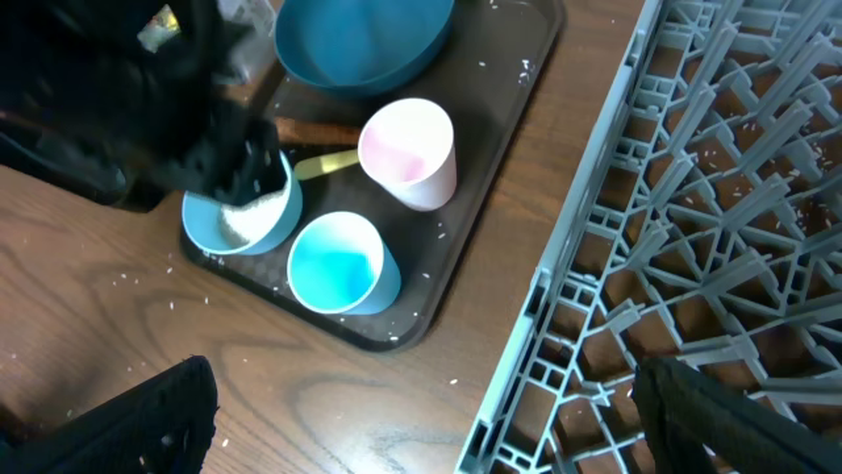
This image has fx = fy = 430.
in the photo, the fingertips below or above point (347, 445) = above
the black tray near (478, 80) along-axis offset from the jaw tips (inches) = 15.4
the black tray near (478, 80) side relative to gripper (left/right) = right
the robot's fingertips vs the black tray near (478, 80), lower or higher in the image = lower
